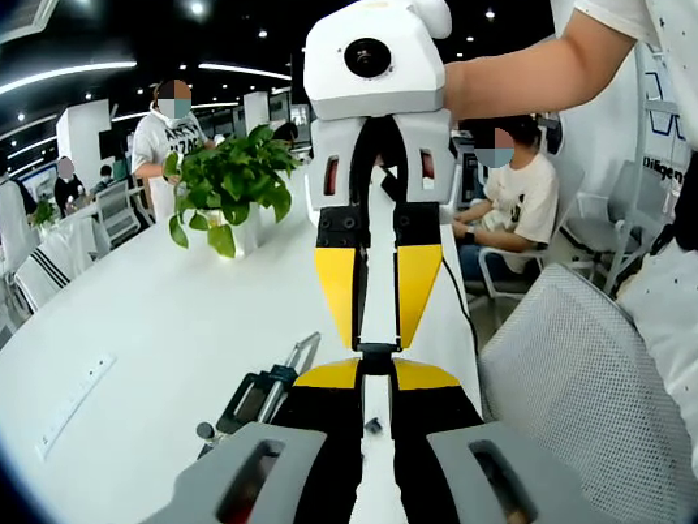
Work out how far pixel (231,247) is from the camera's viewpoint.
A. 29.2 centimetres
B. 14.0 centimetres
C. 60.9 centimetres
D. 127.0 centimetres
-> C
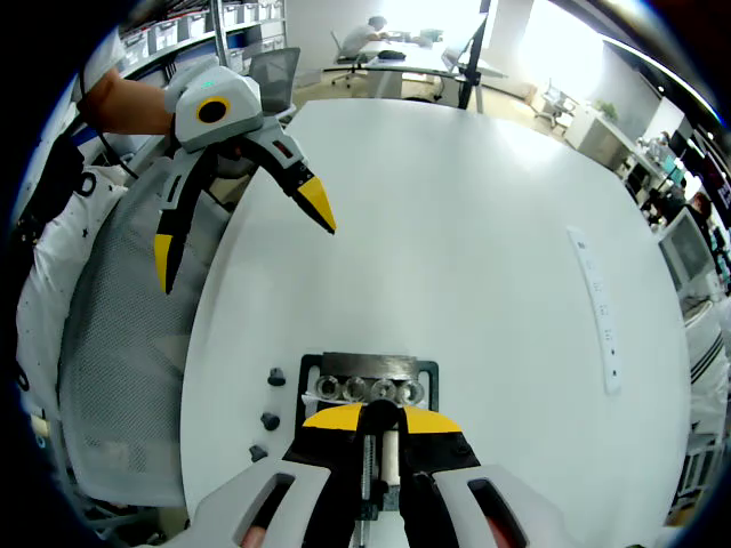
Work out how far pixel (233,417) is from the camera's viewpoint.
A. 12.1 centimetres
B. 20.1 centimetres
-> B
